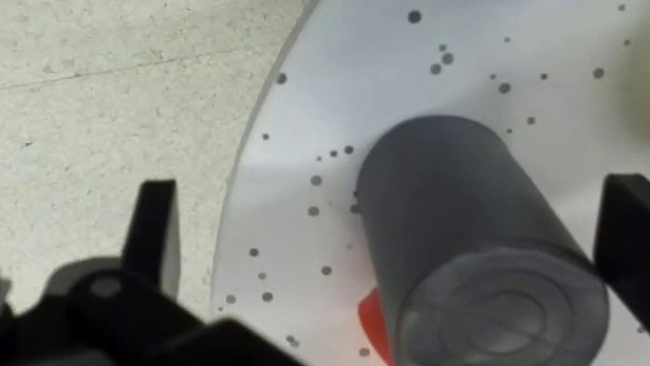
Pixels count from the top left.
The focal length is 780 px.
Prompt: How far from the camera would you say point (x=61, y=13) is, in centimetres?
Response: 74.8 centimetres.

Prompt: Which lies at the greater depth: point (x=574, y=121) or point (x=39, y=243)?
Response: Point (x=39, y=243).

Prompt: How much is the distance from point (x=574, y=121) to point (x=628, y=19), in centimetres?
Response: 2.9 centimetres.

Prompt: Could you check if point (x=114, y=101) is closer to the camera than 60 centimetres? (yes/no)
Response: No.

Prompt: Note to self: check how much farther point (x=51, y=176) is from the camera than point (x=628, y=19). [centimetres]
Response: 63.1 centimetres.

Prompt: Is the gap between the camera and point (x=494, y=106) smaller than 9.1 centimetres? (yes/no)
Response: No.

